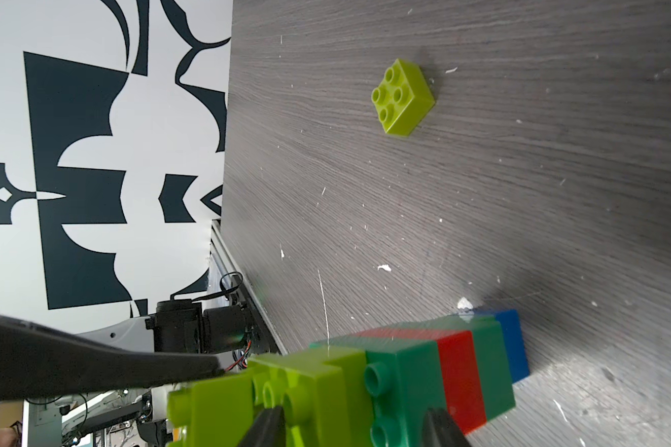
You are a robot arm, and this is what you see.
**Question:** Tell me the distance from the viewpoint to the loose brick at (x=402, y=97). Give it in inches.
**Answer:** 8.4 inches

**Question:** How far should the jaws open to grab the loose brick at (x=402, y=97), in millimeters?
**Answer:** 38 millimeters

